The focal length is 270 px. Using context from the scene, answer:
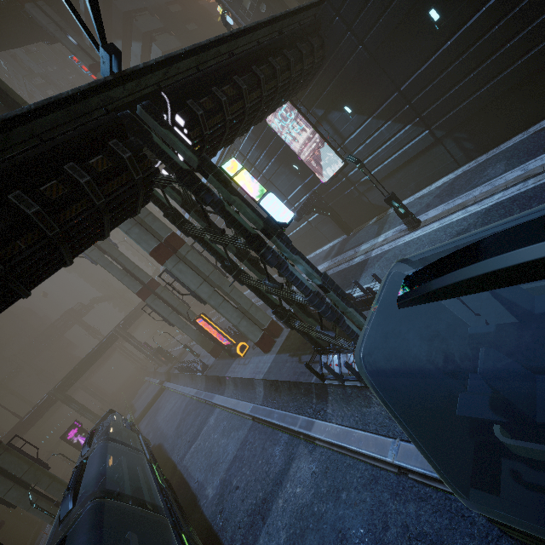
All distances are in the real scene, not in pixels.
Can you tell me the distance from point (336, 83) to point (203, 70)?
10.4 meters

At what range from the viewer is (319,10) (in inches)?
580

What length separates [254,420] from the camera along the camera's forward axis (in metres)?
16.2

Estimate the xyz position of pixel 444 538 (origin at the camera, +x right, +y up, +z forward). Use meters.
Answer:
(3.98, -6.15, 6.30)

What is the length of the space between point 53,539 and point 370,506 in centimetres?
3648

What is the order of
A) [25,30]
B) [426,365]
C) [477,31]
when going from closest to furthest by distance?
[426,365], [477,31], [25,30]

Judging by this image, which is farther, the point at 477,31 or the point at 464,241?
the point at 477,31

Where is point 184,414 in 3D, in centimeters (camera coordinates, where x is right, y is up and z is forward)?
(-873, -1404, 2698)

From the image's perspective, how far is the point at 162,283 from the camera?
2366 inches

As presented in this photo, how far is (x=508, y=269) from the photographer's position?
7.89ft

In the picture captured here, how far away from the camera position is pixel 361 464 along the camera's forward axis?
360 inches

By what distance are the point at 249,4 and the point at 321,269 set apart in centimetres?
2594

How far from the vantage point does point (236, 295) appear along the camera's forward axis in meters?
18.8

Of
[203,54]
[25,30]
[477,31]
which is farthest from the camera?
[25,30]

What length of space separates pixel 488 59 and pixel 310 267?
44.7 feet

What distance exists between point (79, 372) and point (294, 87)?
56768 millimetres

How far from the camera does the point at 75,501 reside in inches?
373

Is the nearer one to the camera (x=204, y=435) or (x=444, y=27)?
(x=444, y=27)

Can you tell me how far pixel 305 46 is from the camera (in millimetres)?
13812

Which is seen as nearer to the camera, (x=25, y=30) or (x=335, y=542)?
(x=335, y=542)

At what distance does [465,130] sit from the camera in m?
15.3

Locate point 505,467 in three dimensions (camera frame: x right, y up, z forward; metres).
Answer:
(3.74, -3.13, 4.38)

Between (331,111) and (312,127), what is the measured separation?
156 centimetres
